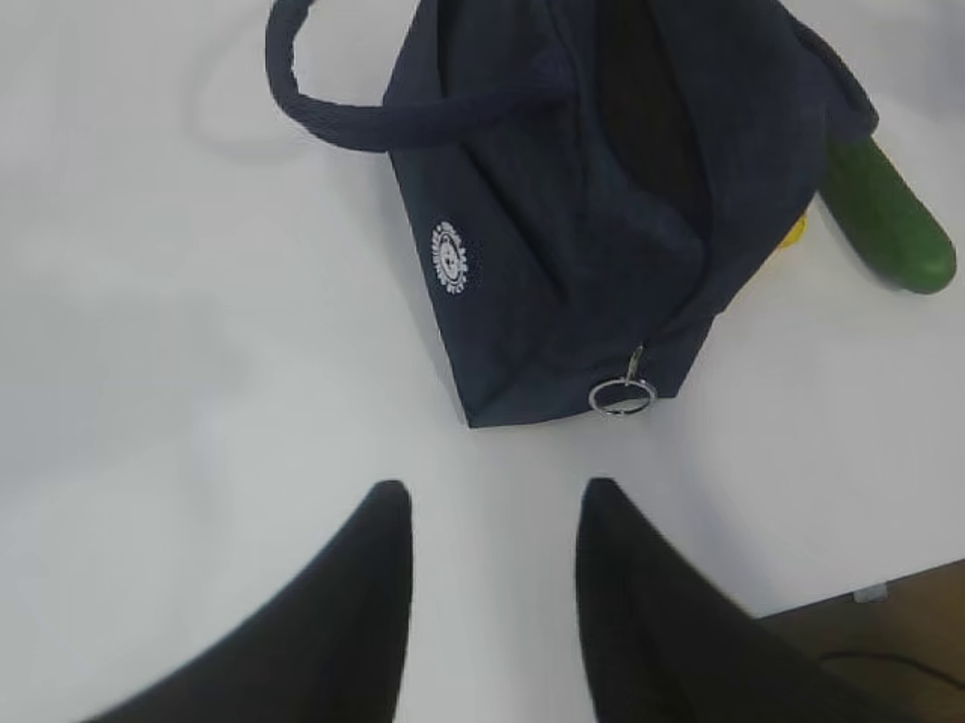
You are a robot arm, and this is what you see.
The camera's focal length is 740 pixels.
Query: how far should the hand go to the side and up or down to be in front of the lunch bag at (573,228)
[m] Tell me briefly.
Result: I'd say 0.026 m to the right and 0.023 m up.
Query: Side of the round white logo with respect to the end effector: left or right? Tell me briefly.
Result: It's left for the round white logo.
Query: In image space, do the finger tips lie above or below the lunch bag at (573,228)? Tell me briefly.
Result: In the image, the finger tips are below the lunch bag at (573,228).
